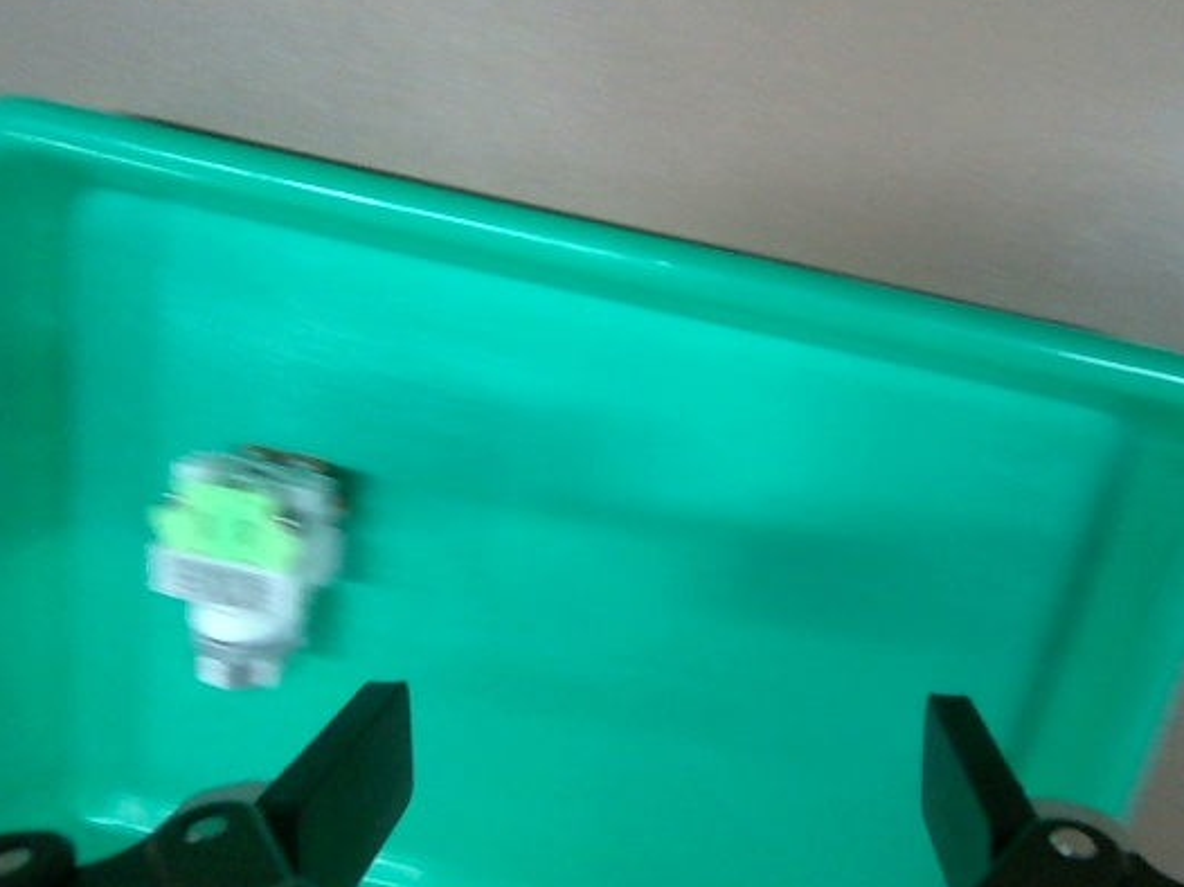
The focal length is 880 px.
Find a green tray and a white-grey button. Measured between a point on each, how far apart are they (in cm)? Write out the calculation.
Green tray: at (669, 291), depth ≈ 21.8 cm
White-grey button: at (239, 561), depth ≈ 22.5 cm
Offset in the image plane ≈ 13.2 cm
Depth offset = 22.5 - 21.8 = 0.7 cm
Straight-line distance = √(offset in the image plane² + depth offset²) = √(13.2² + 0.7²) = 13.2 cm
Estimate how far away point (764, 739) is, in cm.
26.9
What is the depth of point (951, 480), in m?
0.243
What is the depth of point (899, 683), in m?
0.261
